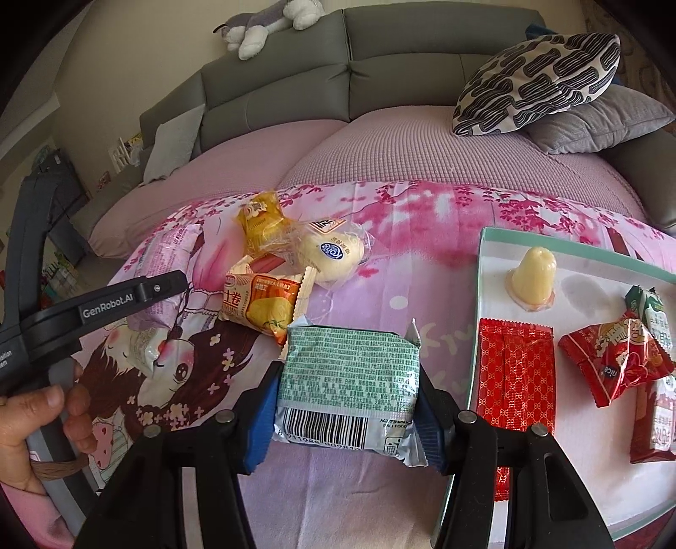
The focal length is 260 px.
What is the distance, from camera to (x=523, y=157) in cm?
29.4

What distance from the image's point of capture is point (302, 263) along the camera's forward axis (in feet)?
0.651

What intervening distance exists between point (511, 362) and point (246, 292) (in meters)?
0.194

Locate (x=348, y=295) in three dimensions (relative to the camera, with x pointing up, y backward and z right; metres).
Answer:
(0.002, -0.214, 0.005)

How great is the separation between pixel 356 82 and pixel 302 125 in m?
0.255

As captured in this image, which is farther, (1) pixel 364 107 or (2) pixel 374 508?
(1) pixel 364 107

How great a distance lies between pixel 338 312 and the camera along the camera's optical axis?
0.206 m

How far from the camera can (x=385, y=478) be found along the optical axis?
0.123m

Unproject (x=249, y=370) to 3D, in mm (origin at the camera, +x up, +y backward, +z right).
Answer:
(-57, -190, -74)

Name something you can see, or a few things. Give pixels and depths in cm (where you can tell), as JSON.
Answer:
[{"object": "plush toy", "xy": [270, 21]}, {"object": "green-printed snack packet", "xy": [350, 375], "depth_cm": 9.7}, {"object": "tray", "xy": [482, 304]}]

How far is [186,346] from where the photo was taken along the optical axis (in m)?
0.222

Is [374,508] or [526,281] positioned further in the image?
[526,281]

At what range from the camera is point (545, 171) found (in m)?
0.270

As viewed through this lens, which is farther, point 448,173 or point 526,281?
point 448,173

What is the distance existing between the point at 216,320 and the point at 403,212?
0.739 feet

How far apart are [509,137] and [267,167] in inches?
20.45

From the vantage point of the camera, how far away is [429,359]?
0.164 m

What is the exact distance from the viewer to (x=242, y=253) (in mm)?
284
